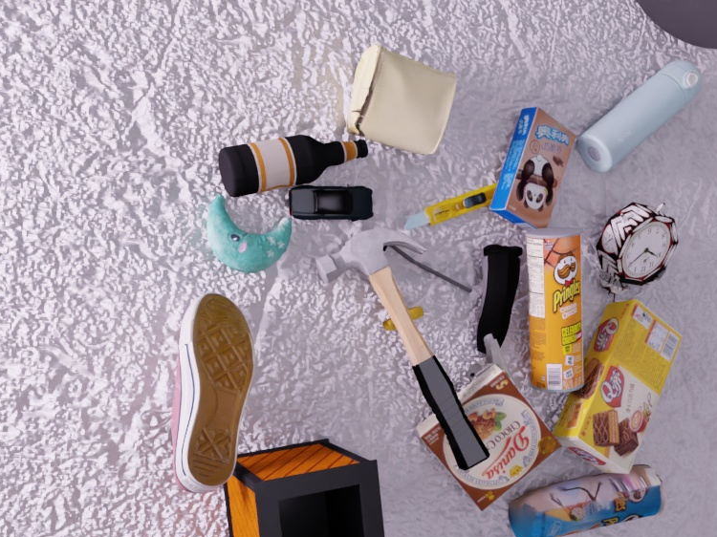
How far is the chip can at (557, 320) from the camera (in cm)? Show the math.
Edges: (551, 228), (559, 391)
Real span across the line of sight ≈ 22.4 cm
Apparent span = √((559 − 551)² + (391 − 228)²) = 163 px
Focal length ≈ 880 px
Depth = focal length × real span ÷ apparent span = 880 × 22.4 ÷ 163 = 120.9 cm
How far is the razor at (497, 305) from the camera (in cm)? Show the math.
Edges: (493, 244), (484, 353)
Real span across the line of sight ≈ 14.9 cm
Apparent span = √((493 − 484)² + (353 − 244)²) = 109 px
Depth = focal length × real span ÷ apparent span = 880 × 14.9 ÷ 109 = 120.3 cm
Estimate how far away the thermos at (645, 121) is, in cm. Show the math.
Edges: (584, 162), (696, 66)
Real span across the line of sight ≈ 21.2 cm
Apparent span = √((696 − 584)² + (162 − 66)²) = 148 px
Depth = focal length × real span ÷ apparent span = 880 × 21.2 ÷ 148 = 126.1 cm
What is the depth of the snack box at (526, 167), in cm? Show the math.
Edges: (551, 116), (516, 223)
Real span across the line of sight ≈ 15.6 cm
Apparent span = √((551 − 516)² + (223 − 116)²) = 113 px
Depth = focal length × real span ÷ apparent span = 880 × 15.6 ÷ 113 = 121.5 cm
